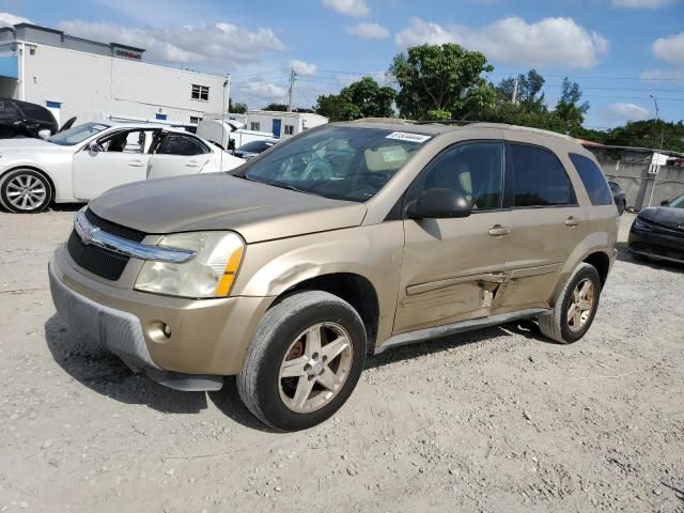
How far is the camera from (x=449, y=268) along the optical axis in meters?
3.80

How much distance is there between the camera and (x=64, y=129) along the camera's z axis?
11.0 metres

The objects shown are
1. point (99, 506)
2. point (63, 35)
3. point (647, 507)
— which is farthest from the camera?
point (63, 35)

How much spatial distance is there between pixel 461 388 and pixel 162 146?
709 centimetres

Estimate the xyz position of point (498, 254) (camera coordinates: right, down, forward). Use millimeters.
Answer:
(1085, -11, 4125)

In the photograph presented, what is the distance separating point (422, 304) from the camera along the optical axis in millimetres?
3736

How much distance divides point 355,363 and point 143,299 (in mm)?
1237

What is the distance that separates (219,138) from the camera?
1767 centimetres

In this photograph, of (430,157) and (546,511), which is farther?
(430,157)

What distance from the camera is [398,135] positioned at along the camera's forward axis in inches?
160

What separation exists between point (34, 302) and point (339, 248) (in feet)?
9.55

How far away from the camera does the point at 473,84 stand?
127 feet

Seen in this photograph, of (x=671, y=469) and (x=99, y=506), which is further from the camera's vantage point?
(x=671, y=469)

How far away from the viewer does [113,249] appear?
3.02 m

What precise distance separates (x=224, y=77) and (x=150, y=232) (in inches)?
2017

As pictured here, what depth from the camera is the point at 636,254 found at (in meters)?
10.6

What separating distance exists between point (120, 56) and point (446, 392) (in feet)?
218

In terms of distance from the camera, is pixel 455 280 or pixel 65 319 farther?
pixel 455 280

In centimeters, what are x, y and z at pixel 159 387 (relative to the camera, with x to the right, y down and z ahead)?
(-110, 79, 360)

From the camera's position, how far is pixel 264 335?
9.68ft

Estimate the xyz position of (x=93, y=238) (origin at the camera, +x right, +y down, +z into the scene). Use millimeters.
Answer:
(-1307, -93, 3129)

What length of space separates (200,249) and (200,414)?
1.06m

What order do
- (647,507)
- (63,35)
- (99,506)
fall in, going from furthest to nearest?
(63,35) → (647,507) → (99,506)
